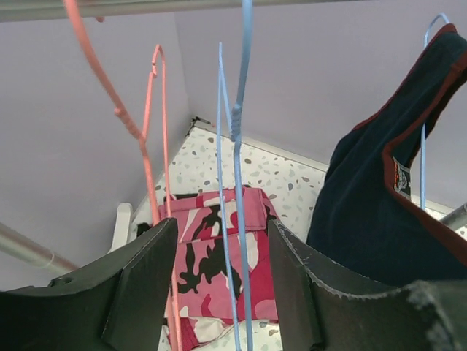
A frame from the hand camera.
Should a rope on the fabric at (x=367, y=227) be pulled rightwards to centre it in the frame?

no

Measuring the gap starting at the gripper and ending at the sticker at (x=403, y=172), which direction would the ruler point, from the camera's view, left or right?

right

